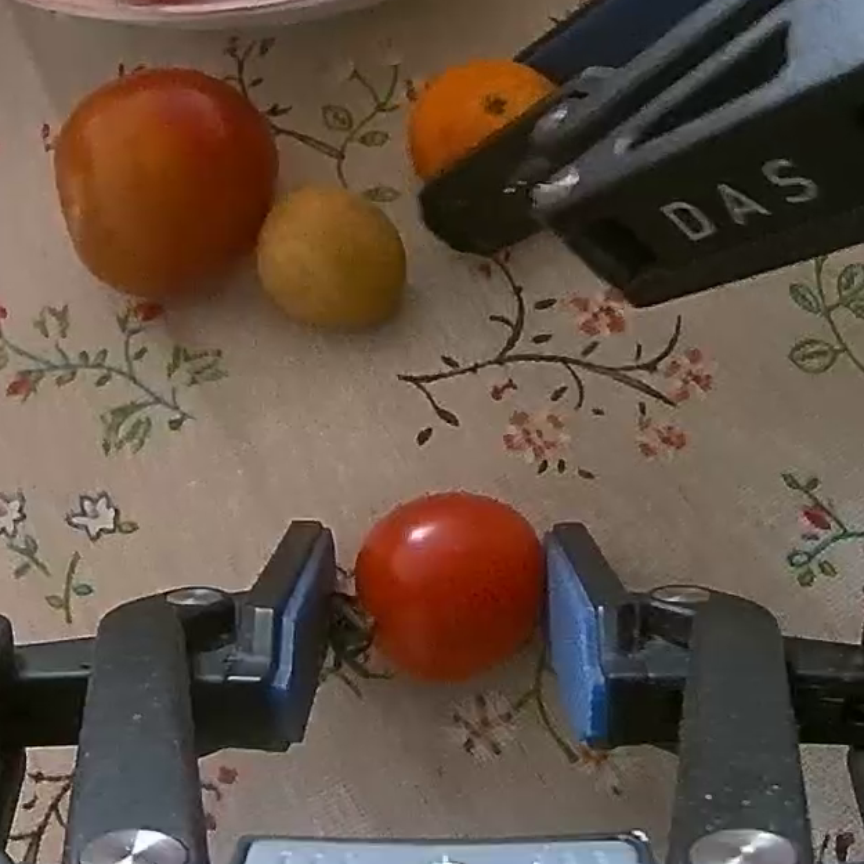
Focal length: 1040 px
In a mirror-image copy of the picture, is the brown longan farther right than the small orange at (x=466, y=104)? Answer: Yes.
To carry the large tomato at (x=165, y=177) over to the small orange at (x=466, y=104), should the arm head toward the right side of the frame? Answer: Yes.
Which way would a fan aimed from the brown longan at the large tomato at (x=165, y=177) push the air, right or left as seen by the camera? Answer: Left.
